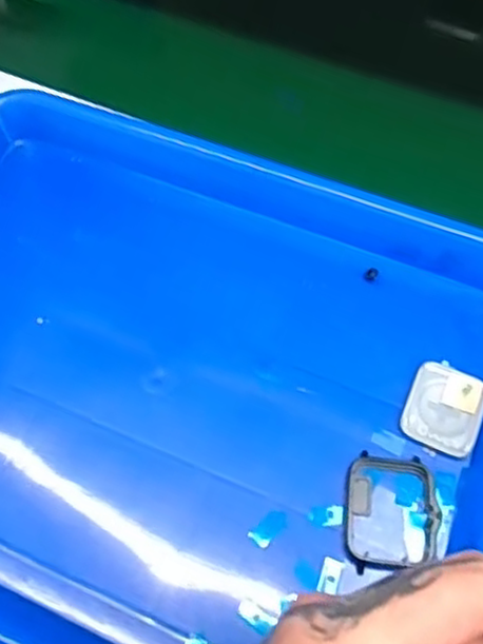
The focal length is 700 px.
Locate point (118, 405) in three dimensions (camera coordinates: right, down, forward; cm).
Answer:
(-5.8, 3.9, 34.1)

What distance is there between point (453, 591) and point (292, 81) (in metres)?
0.545

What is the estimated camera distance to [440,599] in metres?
0.184

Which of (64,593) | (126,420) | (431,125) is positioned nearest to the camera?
(64,593)

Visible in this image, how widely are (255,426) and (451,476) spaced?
0.294 ft

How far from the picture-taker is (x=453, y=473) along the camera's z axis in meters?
0.317

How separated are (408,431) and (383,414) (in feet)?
0.045

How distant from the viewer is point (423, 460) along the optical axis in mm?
319

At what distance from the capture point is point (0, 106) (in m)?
0.390

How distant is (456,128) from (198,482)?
0.521 metres

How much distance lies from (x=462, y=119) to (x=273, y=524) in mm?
529

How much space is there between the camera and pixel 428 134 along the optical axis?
700mm

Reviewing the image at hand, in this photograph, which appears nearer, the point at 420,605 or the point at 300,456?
the point at 420,605

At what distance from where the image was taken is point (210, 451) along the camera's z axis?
32.9 centimetres

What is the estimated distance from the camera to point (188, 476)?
1.062 feet

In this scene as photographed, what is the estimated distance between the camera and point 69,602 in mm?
304

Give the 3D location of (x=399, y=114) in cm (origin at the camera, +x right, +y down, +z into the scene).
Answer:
(15.9, -21.0, 68.9)

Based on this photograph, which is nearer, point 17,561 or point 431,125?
point 17,561

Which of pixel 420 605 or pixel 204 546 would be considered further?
pixel 204 546

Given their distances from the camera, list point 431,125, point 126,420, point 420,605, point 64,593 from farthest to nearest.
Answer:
point 431,125
point 126,420
point 64,593
point 420,605

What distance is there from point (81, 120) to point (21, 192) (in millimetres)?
55

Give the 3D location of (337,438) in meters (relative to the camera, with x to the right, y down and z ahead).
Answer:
(0.044, 0.053, 0.327)

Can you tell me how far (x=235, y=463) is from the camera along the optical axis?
0.325m
